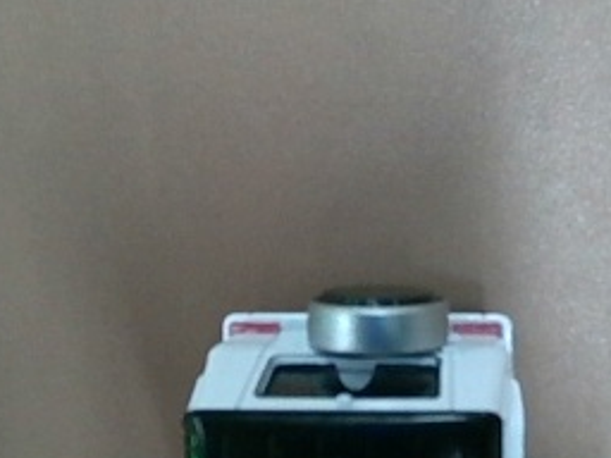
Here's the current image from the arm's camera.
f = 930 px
### does the surface at column 39, row 390 exceed 10 cm in distance from the camera
[1] No [2] Yes
2

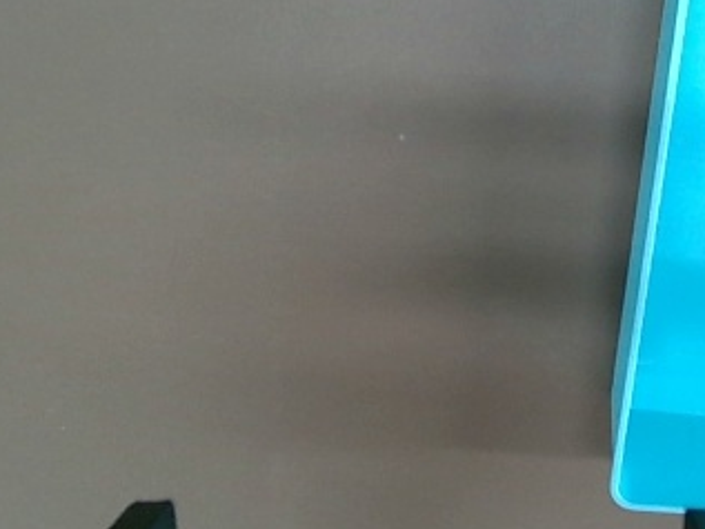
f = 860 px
### does the surface at column 50, row 270 exceed 32 cm in distance from the camera
[1] Yes [2] No
1

